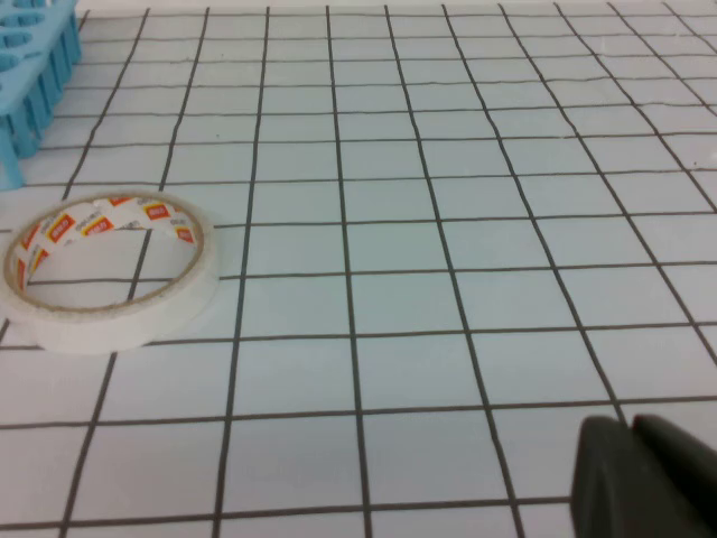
[request] what is distance of the point at (x=565, y=238) to the camera
(Unit: millimeters)
[reply] about 345 mm
[request] what is distance of the point at (x=319, y=262) to the camera
(Unit: millimeters)
[reply] about 325 mm
[request] what is distance of the point at (x=347, y=343) to the camera
(Unit: millimeters)
[reply] about 285 mm
[request] what is distance of the point at (x=187, y=200) to the camera
(Unit: millimeters)
[reply] about 362 mm
[request] what is distance of the point at (x=271, y=28) to the camera
(Unit: millimeters)
[reply] about 541 mm
[request] what is distance of the point at (x=174, y=289) to the camera
(Unit: millimeters)
[reply] about 281 mm
[request] Looking at this photo, what's the depth of the point at (x=698, y=305), in millimeters?
[reply] about 309 mm
